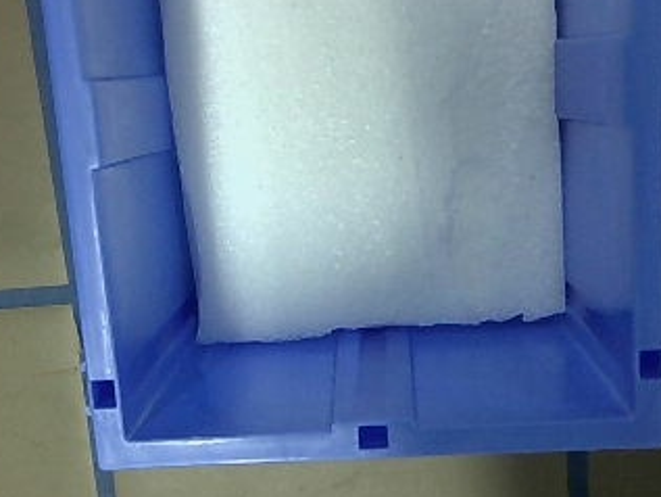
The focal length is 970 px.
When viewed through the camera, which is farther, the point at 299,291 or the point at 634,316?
the point at 299,291

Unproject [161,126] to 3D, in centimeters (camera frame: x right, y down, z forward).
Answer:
(-7.2, -5.2, 41.2)

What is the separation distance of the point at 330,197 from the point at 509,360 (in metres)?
0.105

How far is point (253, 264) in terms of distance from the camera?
436 millimetres

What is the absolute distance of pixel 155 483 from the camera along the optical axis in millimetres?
491

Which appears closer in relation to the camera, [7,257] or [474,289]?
[474,289]

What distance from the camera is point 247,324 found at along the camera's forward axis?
0.441m

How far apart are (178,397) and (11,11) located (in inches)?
8.14

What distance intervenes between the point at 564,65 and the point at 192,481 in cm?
26.9

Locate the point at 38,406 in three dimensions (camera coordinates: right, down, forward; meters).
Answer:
(-0.150, 0.081, 0.486)

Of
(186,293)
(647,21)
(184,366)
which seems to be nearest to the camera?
(647,21)

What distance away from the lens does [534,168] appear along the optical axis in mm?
427

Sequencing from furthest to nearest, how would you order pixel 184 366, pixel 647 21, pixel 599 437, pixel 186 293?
pixel 186 293 > pixel 184 366 > pixel 599 437 > pixel 647 21

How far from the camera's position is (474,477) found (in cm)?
48.4

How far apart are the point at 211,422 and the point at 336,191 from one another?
126 millimetres

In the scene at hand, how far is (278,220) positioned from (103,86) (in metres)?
0.119

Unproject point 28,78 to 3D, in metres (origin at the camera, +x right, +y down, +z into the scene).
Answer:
(-0.145, -0.081, 0.458)

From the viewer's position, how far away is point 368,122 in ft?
1.394

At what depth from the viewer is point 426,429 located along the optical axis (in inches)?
13.24

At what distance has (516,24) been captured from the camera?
41.6 centimetres

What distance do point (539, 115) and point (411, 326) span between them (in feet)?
0.355

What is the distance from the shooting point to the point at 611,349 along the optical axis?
361 millimetres

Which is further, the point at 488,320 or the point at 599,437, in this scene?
the point at 488,320
